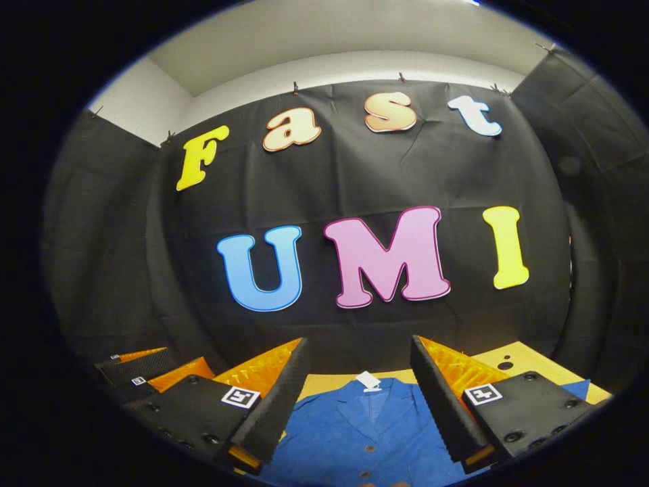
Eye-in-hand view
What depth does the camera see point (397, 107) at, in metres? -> 0.669 m
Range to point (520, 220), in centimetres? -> 51.3 cm
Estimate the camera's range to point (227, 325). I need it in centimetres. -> 73.9 cm
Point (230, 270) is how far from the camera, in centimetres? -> 73.2 cm
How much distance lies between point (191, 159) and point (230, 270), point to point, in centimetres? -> 64.8 cm
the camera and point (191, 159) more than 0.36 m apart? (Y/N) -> Y
